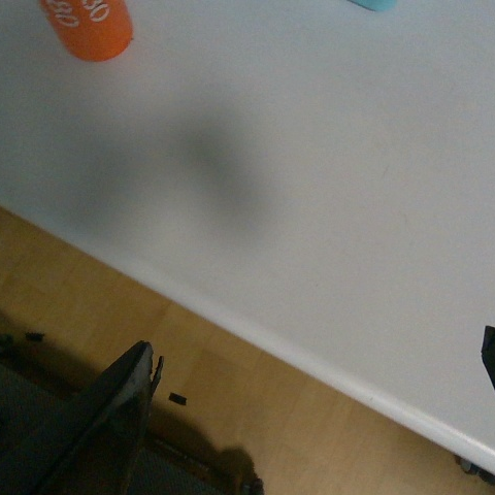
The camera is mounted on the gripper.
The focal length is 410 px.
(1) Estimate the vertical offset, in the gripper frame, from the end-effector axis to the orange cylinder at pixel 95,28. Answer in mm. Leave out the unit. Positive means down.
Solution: -64
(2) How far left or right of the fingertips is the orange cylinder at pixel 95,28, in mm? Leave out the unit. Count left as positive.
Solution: 106
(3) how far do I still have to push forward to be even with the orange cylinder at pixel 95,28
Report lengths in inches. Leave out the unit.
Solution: 7.3
